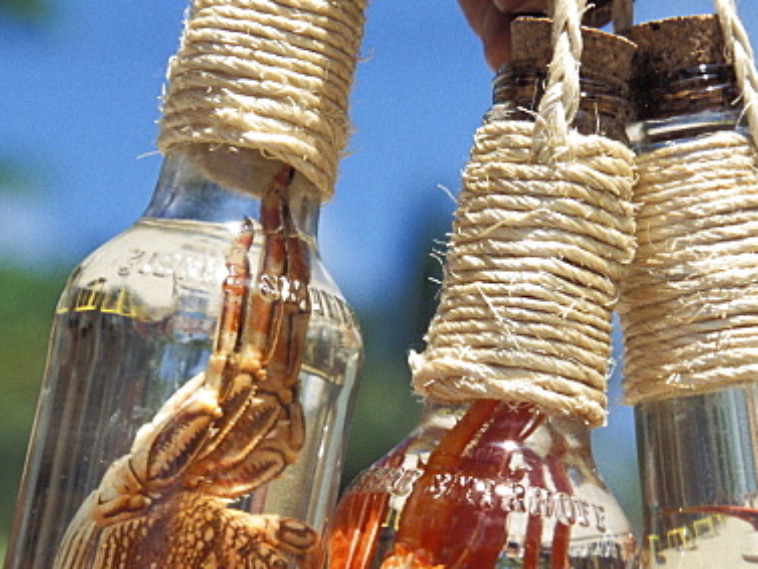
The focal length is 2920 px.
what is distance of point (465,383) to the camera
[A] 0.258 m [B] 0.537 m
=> [B] 0.537 m
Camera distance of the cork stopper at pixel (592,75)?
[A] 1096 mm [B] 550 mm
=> [B] 550 mm
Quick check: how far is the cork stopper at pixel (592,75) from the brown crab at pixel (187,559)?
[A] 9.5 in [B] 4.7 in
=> [B] 4.7 in
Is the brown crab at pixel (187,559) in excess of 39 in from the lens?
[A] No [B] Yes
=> [A] No
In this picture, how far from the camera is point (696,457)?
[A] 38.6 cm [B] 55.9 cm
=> [B] 55.9 cm
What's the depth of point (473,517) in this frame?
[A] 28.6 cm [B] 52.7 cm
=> [B] 52.7 cm
